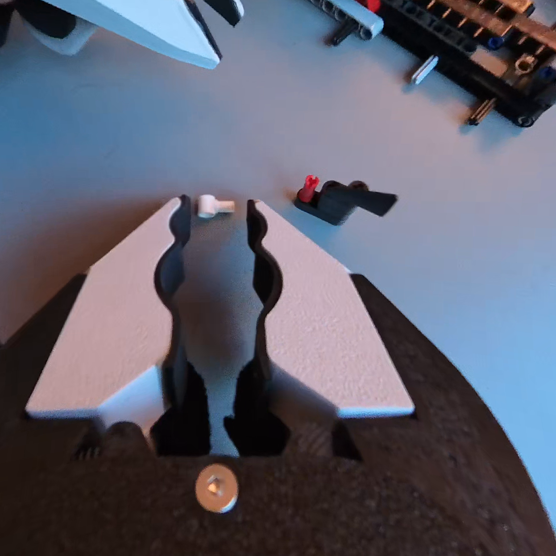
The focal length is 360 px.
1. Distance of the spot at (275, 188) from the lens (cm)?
16.0 cm
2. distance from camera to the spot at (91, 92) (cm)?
15.6 cm
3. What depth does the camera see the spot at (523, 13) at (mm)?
159 mm
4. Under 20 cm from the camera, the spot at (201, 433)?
yes
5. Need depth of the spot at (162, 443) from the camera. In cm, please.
13.9 cm
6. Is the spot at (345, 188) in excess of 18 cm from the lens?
no
